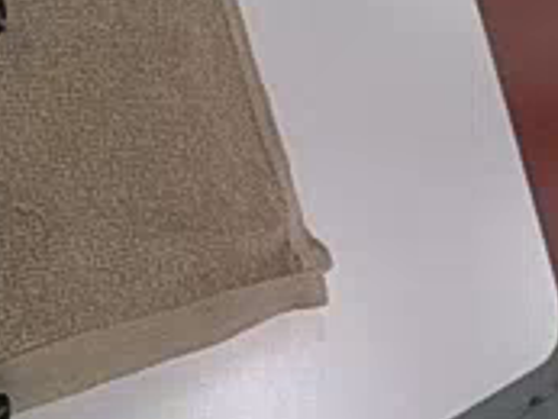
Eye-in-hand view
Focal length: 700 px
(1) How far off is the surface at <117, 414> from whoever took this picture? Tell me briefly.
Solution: The scene depth at the surface at <117, 414> is 0.238 metres.
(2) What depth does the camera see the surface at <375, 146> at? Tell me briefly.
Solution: The surface at <375, 146> is at a depth of 0.358 metres.
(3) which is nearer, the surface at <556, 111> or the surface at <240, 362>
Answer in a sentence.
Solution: The nearer to the camera, of the surface at <556, 111> and the surface at <240, 362>, is the surface at <240, 362>.
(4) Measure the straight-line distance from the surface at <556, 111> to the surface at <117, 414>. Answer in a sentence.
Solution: The 3D distance between the surface at <556, 111> and the surface at <117, 414> comes to 2.356 metres.
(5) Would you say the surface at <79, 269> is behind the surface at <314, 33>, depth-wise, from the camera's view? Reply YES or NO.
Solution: NO
